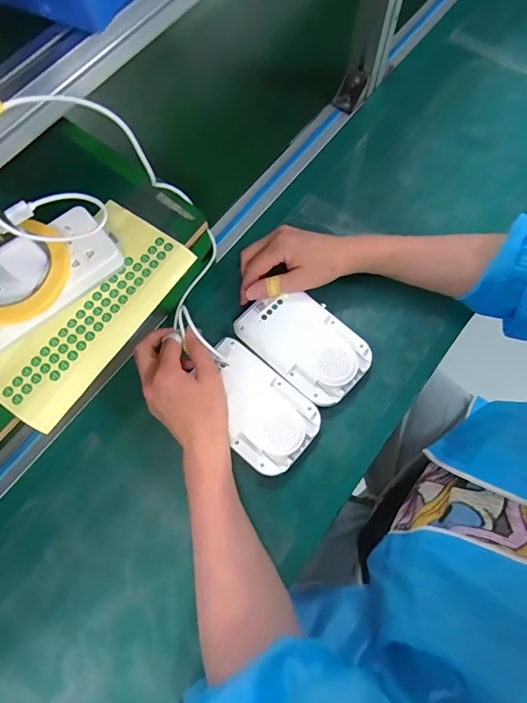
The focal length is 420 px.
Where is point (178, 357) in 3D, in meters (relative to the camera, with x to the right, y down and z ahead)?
(-0.090, 0.006, 0.447)

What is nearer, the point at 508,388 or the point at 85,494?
the point at 85,494

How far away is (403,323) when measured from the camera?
51.7 cm

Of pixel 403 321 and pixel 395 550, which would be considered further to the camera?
pixel 403 321

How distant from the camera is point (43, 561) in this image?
45.4 centimetres

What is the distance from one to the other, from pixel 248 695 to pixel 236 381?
0.276 m

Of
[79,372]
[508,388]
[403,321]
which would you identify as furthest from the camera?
[508,388]

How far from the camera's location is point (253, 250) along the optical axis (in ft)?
1.689

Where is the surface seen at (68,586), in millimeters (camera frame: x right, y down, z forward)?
(-203, 244, 442)

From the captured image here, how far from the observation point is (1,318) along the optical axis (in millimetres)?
388

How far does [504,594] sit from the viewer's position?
0.842 feet

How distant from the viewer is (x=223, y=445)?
1.415 feet

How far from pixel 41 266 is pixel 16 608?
0.349 metres

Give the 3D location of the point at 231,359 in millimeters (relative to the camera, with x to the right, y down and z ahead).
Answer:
(-37, 9, 487)

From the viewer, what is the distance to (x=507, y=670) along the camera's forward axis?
0.721 ft

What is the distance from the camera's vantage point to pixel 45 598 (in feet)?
1.439

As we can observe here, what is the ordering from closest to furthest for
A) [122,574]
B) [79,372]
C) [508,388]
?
[79,372]
[122,574]
[508,388]

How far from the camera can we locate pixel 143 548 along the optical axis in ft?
1.479

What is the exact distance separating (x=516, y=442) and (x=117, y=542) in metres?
0.401

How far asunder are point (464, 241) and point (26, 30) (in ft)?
1.716

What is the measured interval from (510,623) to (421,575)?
4.09 inches

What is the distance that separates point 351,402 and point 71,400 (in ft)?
0.965

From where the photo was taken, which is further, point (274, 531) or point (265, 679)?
point (274, 531)
